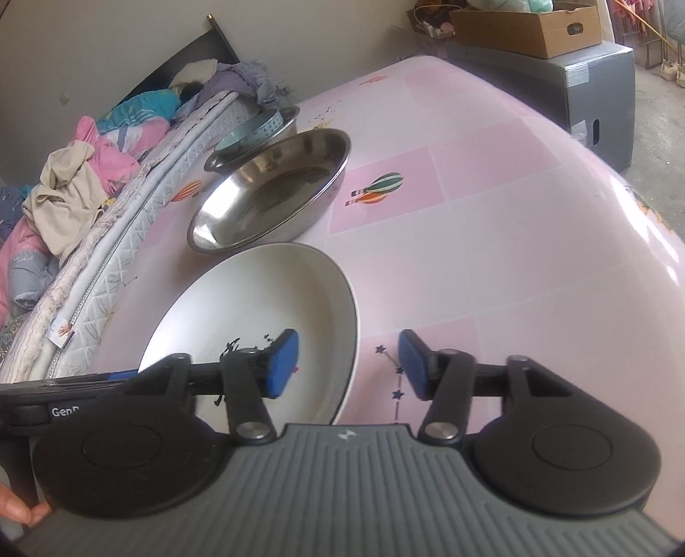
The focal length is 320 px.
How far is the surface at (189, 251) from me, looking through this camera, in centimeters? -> 37.4 cm
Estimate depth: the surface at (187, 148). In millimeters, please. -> 1037 mm
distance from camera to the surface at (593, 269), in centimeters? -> 14.7 cm
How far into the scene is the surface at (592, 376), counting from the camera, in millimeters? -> 113 mm
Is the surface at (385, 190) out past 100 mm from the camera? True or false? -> true
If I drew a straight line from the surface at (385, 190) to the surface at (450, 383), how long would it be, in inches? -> 8.9 in
